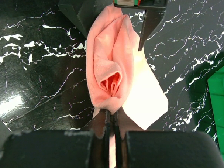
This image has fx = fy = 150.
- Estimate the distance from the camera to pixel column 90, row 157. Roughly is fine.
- ~36 millimetres
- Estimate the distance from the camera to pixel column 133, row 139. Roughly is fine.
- ~33 millimetres
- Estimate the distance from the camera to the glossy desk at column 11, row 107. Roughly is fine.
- ~209 millimetres
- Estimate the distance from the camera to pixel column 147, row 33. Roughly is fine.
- ~194 millimetres
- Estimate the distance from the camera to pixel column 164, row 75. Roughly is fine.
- ~351 millimetres
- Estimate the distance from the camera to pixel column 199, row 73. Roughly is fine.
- ~422 millimetres
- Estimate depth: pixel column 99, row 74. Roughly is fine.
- ~143 millimetres
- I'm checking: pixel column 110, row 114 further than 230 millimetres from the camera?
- No
